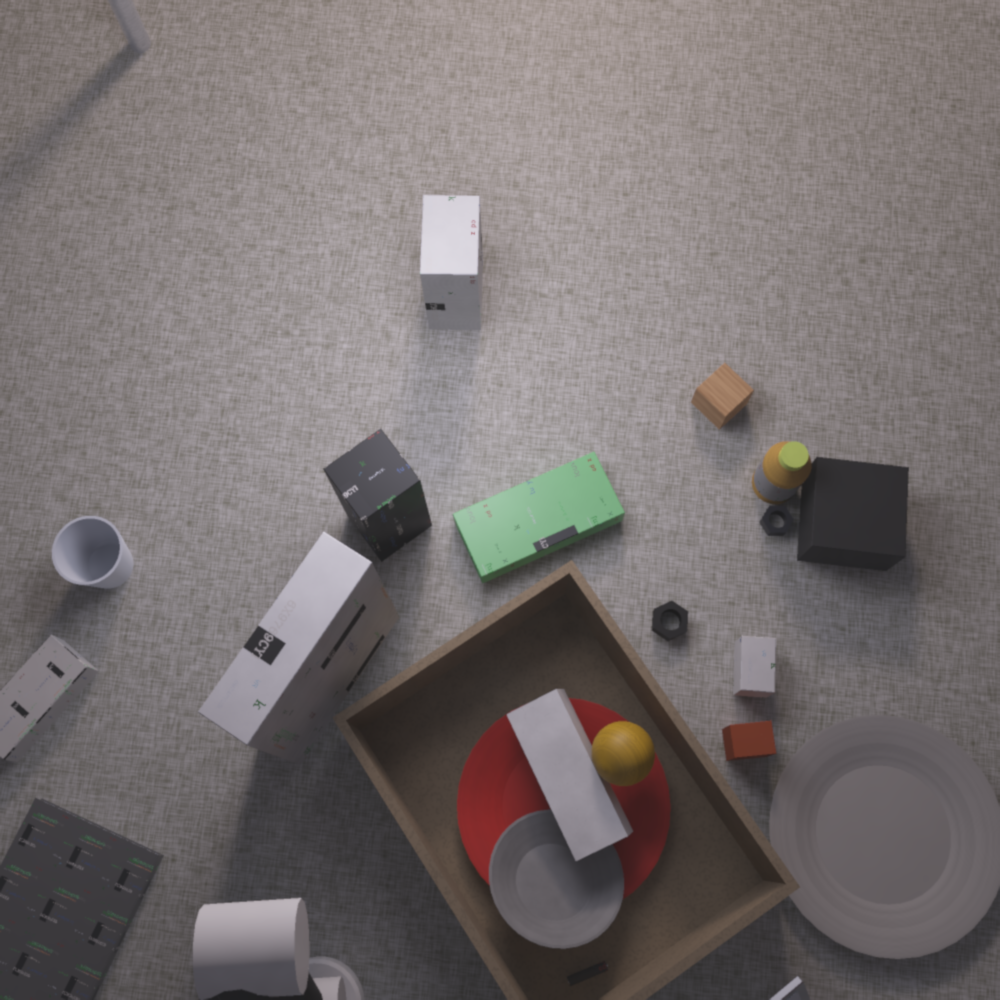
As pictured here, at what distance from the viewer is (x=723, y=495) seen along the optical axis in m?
1.458

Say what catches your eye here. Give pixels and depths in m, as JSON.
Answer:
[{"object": "bottle", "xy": [781, 472], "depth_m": 1.370}, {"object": "block", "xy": [748, 740], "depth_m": 1.328}]

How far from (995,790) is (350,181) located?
1057 millimetres

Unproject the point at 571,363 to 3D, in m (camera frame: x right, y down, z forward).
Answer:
(0.087, -0.166, 1.504)

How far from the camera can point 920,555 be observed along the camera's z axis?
56.53 inches

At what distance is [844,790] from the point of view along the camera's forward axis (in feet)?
4.470

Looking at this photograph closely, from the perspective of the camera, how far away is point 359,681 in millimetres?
1404

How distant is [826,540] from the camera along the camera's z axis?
1365 mm

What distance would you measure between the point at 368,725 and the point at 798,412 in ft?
2.061

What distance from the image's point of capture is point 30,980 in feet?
4.280

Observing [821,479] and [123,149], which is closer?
[821,479]

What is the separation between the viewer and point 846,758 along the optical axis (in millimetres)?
1367

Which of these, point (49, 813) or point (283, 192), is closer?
point (49, 813)

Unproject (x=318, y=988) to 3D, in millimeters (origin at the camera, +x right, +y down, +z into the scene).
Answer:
(-171, 460, 1163)

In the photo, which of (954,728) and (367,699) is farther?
(954,728)

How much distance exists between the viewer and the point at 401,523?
1358mm

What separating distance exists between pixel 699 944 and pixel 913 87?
3.606ft

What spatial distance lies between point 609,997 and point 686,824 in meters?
0.199
